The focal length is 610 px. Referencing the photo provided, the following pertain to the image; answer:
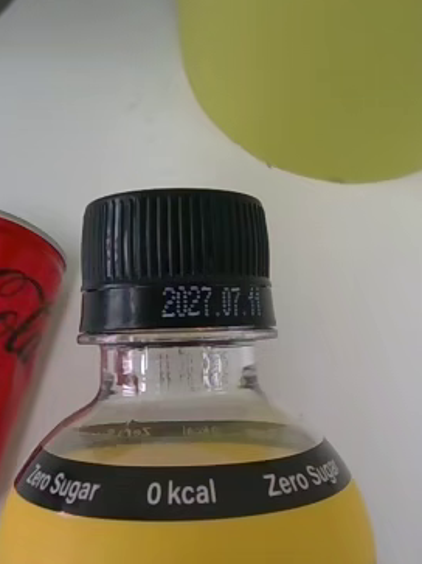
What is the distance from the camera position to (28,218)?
0.277 m

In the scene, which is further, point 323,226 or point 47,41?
point 47,41

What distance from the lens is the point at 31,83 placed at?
12.22 inches

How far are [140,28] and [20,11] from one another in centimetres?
6.3

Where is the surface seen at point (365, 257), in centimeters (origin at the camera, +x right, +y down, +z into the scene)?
(6.9, -1.0, 27.8)

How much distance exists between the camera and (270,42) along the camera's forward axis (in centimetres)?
23.3

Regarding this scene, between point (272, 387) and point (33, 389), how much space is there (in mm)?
98

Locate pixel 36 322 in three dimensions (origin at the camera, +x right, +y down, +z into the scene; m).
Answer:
(-0.063, 0.015, 0.219)

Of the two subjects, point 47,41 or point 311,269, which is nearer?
point 311,269

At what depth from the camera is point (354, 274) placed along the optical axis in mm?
274

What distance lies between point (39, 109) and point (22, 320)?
13.3 cm

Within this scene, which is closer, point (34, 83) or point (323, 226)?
point (323, 226)

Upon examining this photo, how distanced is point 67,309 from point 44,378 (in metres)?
0.031

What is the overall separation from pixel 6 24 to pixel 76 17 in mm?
36

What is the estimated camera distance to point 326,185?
11.56 inches

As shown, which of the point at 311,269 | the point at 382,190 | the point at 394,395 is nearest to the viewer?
the point at 394,395

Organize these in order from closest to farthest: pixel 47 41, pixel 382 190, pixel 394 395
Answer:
pixel 394 395 < pixel 382 190 < pixel 47 41

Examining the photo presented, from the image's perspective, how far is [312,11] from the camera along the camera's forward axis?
213 millimetres

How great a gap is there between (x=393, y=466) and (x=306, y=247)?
0.102 metres

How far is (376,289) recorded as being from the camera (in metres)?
0.272

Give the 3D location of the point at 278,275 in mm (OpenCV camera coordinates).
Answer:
(29, -2, 272)

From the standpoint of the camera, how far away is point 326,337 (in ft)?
0.854

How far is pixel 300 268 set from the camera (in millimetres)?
274
